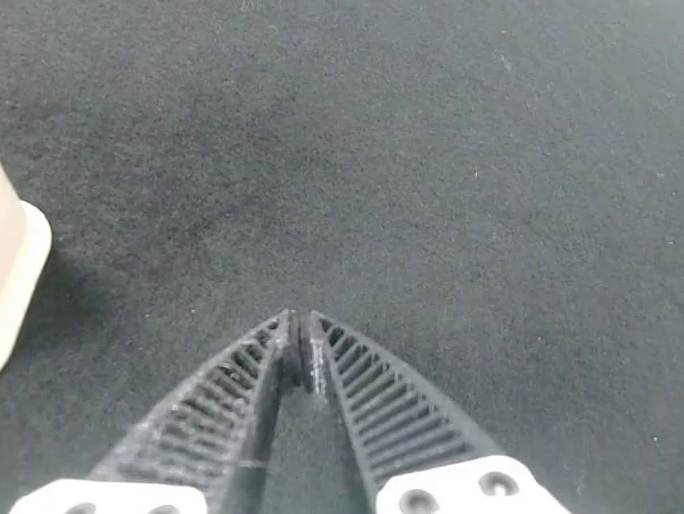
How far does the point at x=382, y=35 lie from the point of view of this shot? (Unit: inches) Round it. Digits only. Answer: 11
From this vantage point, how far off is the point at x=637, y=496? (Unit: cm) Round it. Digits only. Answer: 19
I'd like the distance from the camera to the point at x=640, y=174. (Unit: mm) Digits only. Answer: 270
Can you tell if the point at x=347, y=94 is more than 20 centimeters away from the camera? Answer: Yes
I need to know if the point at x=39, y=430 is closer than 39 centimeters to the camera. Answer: Yes
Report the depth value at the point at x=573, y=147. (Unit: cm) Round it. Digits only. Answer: 27
